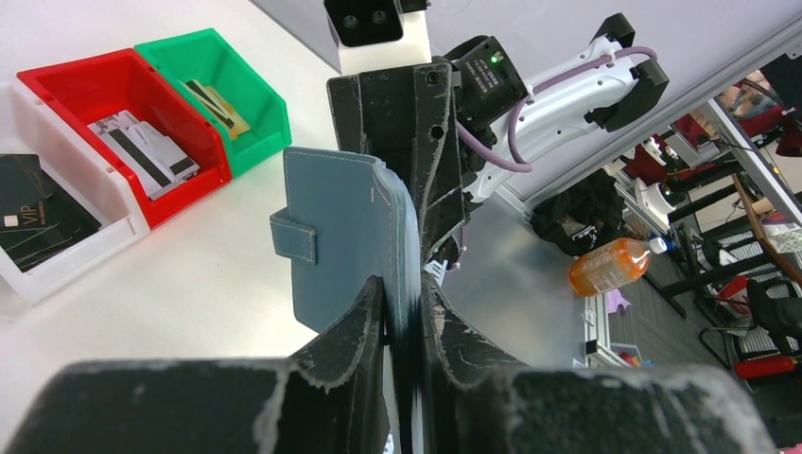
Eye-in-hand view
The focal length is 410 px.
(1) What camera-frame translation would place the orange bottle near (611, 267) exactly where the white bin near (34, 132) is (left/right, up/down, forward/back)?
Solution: 80.7 centimeters left / 17.8 centimeters up / 46.0 centimeters back
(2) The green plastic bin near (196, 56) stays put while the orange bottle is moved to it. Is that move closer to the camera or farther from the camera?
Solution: closer
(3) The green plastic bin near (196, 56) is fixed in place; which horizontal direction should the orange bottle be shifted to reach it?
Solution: left
